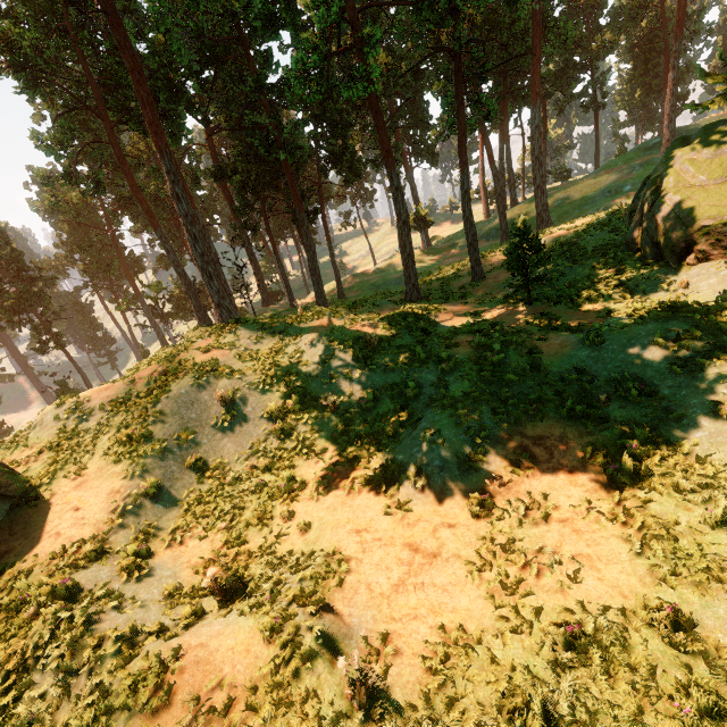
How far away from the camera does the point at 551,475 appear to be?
794cm

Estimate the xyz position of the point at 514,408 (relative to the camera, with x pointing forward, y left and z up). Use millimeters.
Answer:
(9859, -4082, -1217)

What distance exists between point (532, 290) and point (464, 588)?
45.3ft

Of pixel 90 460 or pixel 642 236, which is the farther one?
pixel 642 236

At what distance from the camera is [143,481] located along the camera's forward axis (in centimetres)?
1133

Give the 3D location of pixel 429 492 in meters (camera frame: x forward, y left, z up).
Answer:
(8.60, -1.57, -3.05)

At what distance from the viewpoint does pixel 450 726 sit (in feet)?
14.9

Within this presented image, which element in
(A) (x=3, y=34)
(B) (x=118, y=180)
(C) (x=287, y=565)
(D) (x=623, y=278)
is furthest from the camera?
(B) (x=118, y=180)

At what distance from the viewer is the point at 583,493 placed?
733 centimetres

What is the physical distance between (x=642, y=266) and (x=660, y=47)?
247ft

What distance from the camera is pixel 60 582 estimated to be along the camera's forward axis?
7742 millimetres

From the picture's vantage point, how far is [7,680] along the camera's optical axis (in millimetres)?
6539

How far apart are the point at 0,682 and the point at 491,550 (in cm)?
903

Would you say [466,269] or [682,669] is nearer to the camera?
[682,669]

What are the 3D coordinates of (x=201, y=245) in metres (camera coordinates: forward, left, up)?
(17.00, 7.57, 5.50)

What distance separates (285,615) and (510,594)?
147 inches

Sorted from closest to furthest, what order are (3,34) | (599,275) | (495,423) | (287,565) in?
(287,565) → (495,423) → (599,275) → (3,34)

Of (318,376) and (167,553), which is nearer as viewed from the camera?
(167,553)

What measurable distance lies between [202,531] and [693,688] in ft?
33.7

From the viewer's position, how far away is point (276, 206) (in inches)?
2502

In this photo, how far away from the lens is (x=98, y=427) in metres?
13.6

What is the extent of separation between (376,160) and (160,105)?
21146mm

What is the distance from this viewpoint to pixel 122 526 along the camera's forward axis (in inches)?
397
